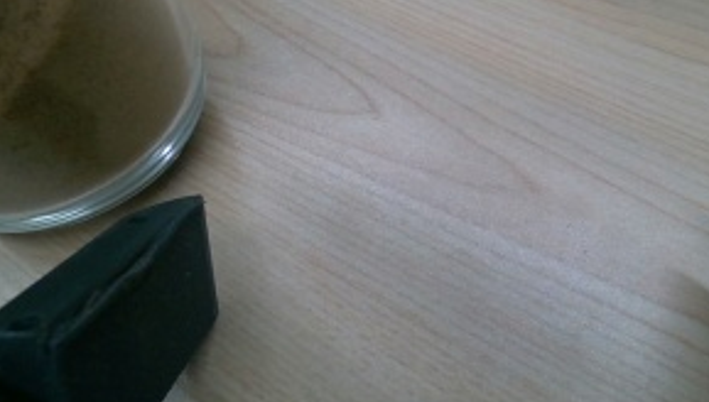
Input: Point (x=163, y=118) and point (x=300, y=28): which one is nearer to the camera? Answer in a sentence.
Output: Point (x=163, y=118) is the nearer one.
Input: What's the camera's distance to point (x=359, y=67)? Tell me briefly.
Output: About 15.8 cm.
Input: What depth does the camera see point (x=356, y=116) at? Answer in a sentence.
Output: The depth is 14.9 cm.
Input: What depth would a depth sensor at the camera report for point (x=585, y=45)? Tell me briefly.
Output: 15.3 cm or so.
Input: Let me know the depth of point (x=288, y=236). Answer in a sentence.
Output: It's roughly 13.3 cm from the lens.
